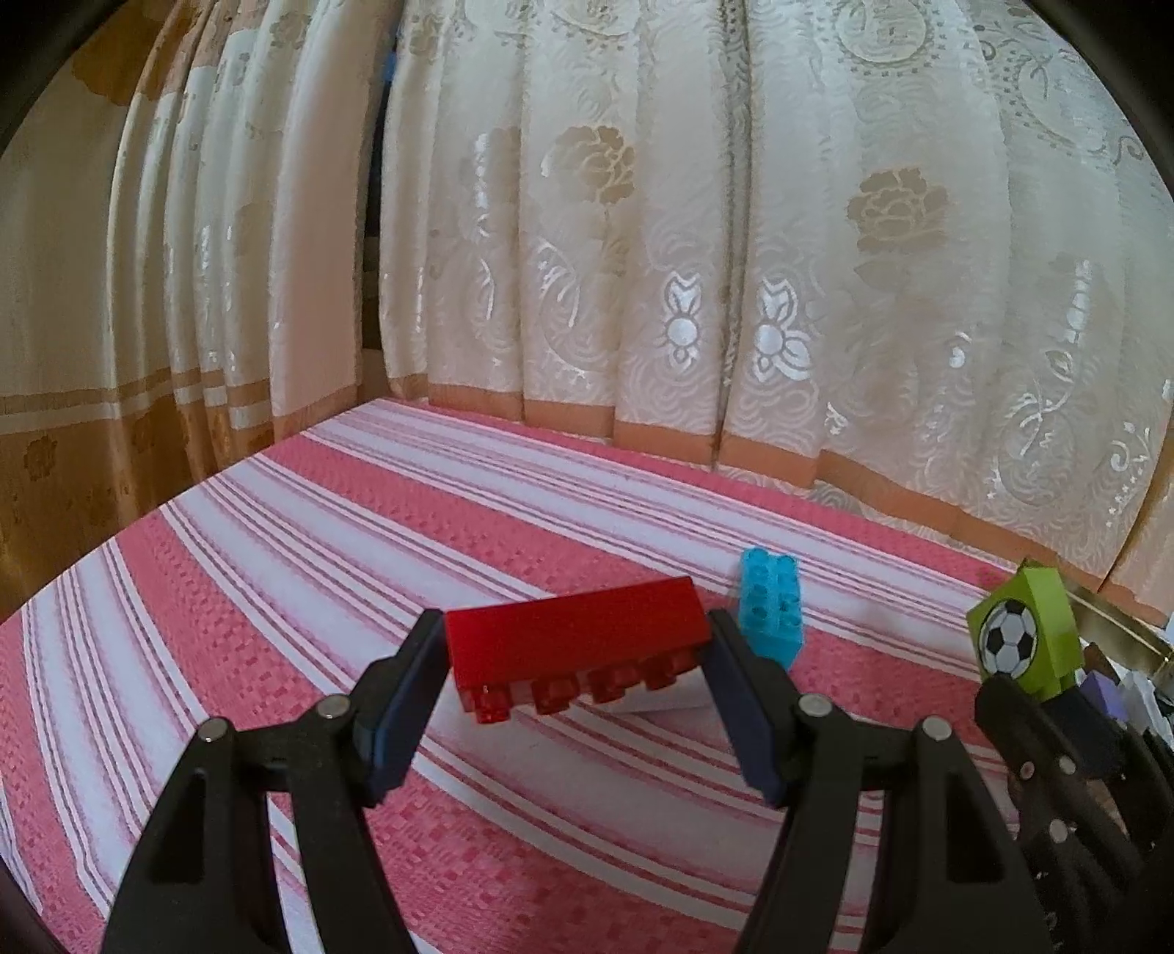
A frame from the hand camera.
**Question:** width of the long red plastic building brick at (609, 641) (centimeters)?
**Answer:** 2.3 centimeters

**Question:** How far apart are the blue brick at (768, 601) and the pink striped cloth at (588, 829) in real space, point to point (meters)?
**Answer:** 0.125 meters

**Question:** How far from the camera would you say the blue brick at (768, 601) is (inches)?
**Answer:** 7.4 inches

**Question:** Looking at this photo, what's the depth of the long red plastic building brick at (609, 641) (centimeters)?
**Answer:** 9.9 centimeters

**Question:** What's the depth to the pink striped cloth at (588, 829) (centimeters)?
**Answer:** 13.0 centimeters

